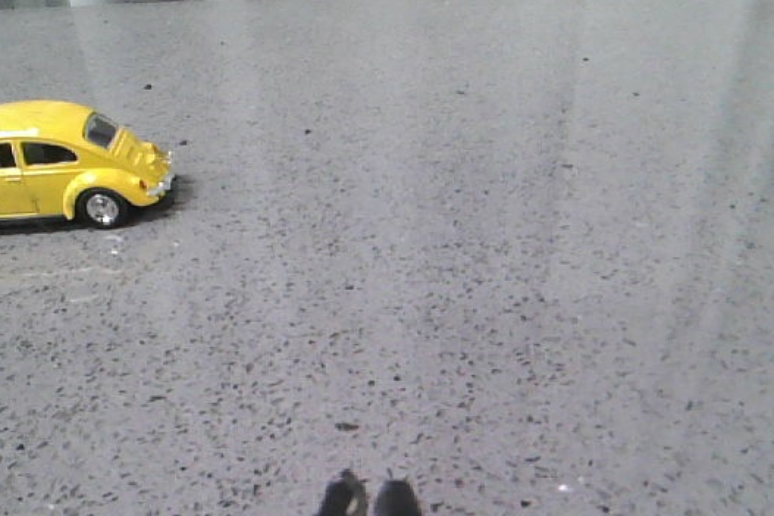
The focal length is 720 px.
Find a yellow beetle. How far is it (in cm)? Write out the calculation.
Pixel: (30, 159)
Edge pixels: (24, 101), (32, 217)
Size in pixels = √((32 - 24)² + (217 - 101)²) = 116 px
Real size ≈ 4.6 cm
Depth = focal length × real size / size in pixels = 720 × 4.6 / 116 = 28.6 cm
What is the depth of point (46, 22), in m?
0.555
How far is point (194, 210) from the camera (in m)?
0.294
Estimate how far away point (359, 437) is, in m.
0.187
